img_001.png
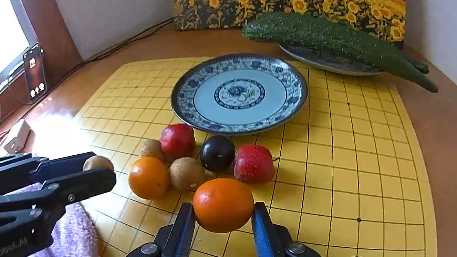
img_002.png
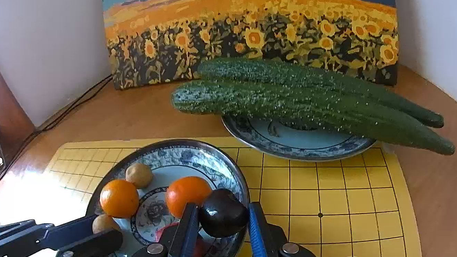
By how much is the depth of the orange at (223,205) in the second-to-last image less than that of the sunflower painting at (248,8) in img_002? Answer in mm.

136 mm

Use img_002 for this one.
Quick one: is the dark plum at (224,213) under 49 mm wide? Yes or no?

yes

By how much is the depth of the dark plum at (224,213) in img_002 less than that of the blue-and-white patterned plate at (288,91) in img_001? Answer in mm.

111 mm

